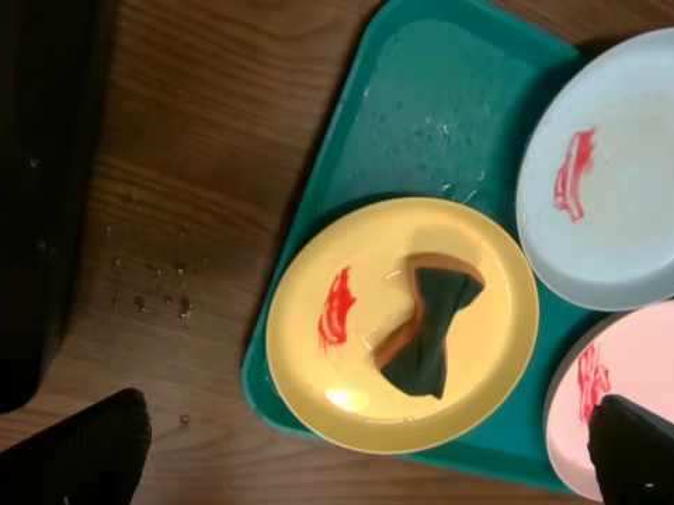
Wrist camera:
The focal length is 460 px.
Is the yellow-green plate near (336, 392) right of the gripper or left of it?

Left.

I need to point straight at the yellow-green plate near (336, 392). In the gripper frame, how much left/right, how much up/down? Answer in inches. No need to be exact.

Left by 1 inch and down by 6 inches.

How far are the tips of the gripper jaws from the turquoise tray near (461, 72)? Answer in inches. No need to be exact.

About 10 inches.

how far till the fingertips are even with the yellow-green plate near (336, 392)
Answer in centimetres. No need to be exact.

About 18 centimetres.

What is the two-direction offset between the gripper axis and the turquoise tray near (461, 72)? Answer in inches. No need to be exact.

Move the gripper 2 inches to the right and 2 inches up.

